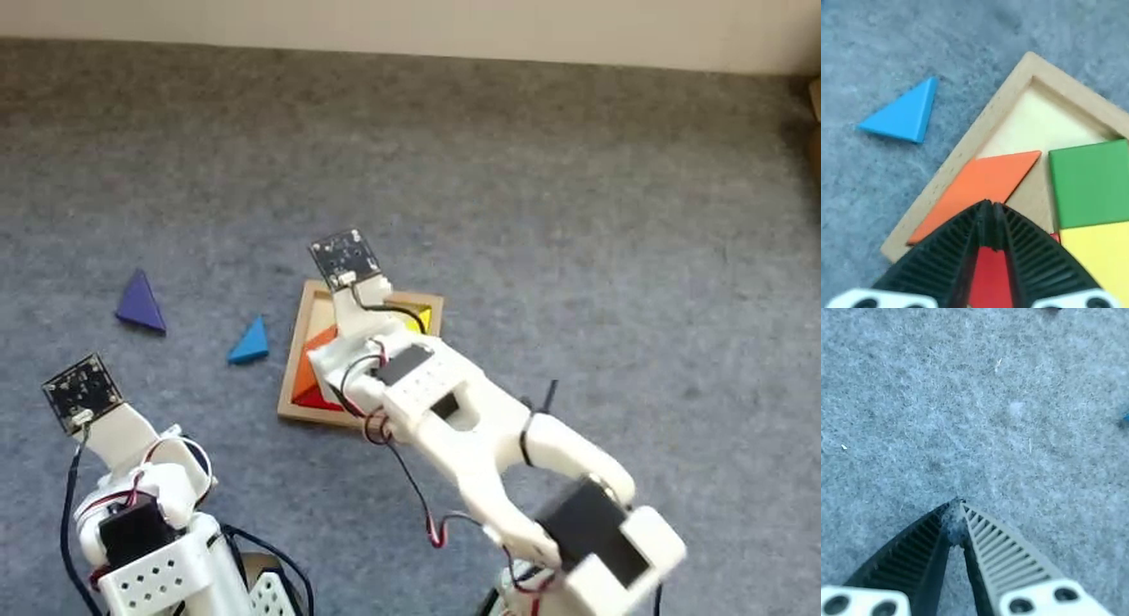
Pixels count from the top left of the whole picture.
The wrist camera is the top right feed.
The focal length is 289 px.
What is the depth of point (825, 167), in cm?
15.2
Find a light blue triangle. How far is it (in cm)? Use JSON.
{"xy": [902, 115], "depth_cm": 14.1}
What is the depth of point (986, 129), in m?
0.136
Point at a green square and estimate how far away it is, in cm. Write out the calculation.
Pixel: (1093, 183)
Endpoints: (1087, 145), (1100, 224)
Apparent span = √((1100 − 1087)² + (224 − 145)²) = 80 px
Physical span ≈ 3.4 cm
Depth = focal length × physical span ÷ apparent span = 289 × 3.4 ÷ 80 = 12.3 cm
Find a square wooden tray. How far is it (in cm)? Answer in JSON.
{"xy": [991, 108], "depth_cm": 13.7}
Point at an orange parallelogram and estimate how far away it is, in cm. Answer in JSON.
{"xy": [981, 185], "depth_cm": 13.3}
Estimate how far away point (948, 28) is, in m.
0.153
